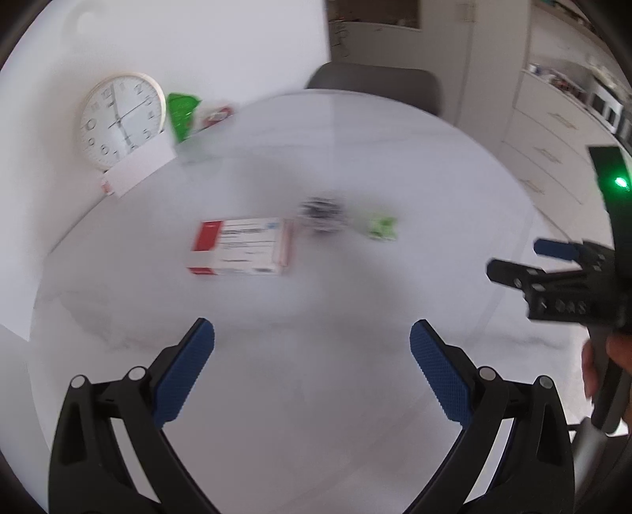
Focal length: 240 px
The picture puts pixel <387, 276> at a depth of 275 mm.
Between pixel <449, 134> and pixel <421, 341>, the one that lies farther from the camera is pixel <449, 134>.
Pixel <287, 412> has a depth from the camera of 201 mm.
